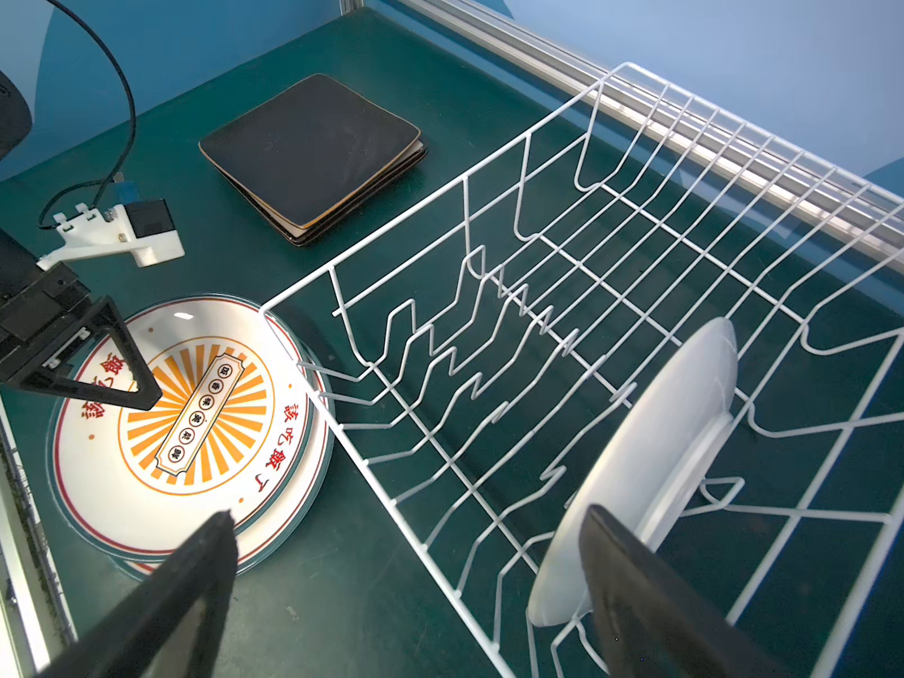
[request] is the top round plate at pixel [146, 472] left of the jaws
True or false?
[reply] True
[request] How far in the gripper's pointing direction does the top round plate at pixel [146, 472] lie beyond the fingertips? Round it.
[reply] Approximately 0.16m
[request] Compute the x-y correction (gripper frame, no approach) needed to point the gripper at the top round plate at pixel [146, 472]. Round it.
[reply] 0.21m to the left / 0.17m down
